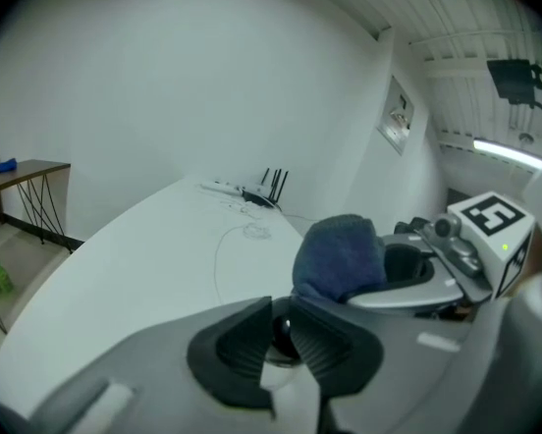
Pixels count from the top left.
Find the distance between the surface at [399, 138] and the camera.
38.0in
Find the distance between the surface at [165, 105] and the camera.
25.5in
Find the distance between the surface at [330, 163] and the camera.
42.5in
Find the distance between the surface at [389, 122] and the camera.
34.3in
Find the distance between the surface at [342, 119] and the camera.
37.6in
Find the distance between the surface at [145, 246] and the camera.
9.8in
